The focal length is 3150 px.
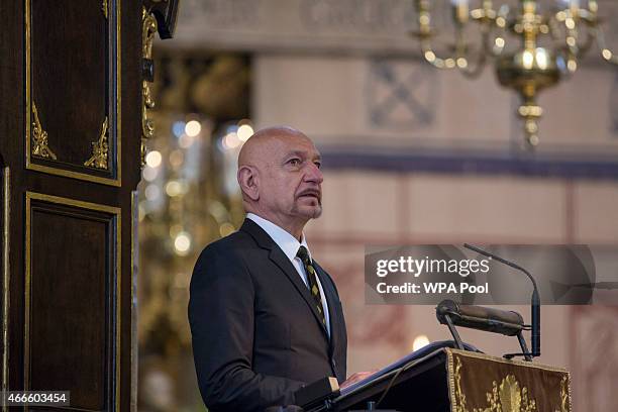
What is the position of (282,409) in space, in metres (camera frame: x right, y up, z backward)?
(-0.06, -0.47, -7.33)

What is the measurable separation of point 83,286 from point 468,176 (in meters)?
13.1

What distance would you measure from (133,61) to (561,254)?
1.98 metres

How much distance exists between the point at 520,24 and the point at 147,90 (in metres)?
5.52

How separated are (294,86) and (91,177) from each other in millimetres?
12620

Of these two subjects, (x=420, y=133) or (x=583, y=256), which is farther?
(x=420, y=133)

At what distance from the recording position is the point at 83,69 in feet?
30.7

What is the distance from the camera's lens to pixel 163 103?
23.0 metres

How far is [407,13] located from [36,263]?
13483 millimetres

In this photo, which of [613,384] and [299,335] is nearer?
[299,335]

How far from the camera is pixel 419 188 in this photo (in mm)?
22047

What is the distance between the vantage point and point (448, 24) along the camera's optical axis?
22156 millimetres

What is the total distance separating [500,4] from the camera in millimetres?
21953

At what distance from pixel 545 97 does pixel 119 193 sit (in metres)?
13.1

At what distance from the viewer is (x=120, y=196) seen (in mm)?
9602

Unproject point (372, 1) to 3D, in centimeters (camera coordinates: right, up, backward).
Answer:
(44, 143, -2200)

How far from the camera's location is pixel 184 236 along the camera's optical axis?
2236 cm

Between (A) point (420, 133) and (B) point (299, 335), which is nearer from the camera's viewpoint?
(B) point (299, 335)

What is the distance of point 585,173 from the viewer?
22.4 m

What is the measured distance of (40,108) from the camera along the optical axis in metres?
8.91

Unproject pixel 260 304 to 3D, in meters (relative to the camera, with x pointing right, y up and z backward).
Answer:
(-0.13, -0.26, -8.21)
